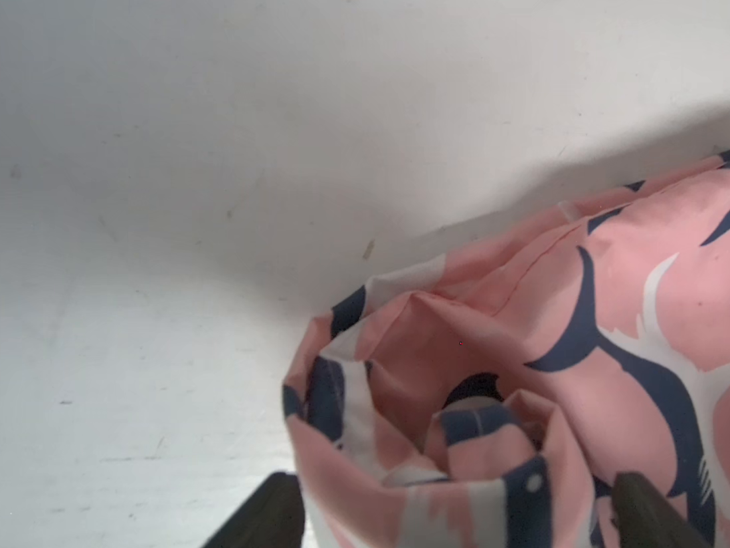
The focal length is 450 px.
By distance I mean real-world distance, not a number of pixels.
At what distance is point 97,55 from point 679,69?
23.1cm

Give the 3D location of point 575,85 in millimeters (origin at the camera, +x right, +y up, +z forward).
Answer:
(90, 76, 173)

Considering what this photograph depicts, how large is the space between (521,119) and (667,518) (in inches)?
5.66

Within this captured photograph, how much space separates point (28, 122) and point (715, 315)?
263mm

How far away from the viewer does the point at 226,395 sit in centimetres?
18.0

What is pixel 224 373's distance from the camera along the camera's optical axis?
179 millimetres

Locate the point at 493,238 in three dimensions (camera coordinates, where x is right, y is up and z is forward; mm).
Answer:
(52, 13, 172)

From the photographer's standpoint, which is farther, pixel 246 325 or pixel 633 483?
pixel 246 325

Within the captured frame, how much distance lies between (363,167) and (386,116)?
0.82 inches

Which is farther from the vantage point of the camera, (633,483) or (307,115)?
(307,115)

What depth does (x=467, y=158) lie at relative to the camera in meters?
0.175

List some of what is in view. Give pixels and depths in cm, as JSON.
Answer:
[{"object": "shorts", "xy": [693, 333], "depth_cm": 16.5}]

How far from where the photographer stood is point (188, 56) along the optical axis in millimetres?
169

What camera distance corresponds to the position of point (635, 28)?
17.1 cm

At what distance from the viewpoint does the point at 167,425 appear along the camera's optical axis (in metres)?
0.181

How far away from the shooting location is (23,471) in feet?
0.592

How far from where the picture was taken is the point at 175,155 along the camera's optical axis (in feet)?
0.564
